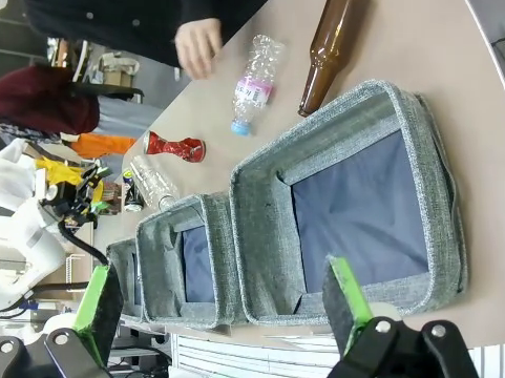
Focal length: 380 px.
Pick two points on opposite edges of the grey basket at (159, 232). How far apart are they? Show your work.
Actual size ~ 22.7 cm
Edges: (178, 202), (196, 328)
Size in the image = sqrt((196 - 178)**2 + (328 - 202)**2) = 127 px
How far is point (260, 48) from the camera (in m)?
0.63
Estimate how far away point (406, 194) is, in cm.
38.3
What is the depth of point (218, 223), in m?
0.60
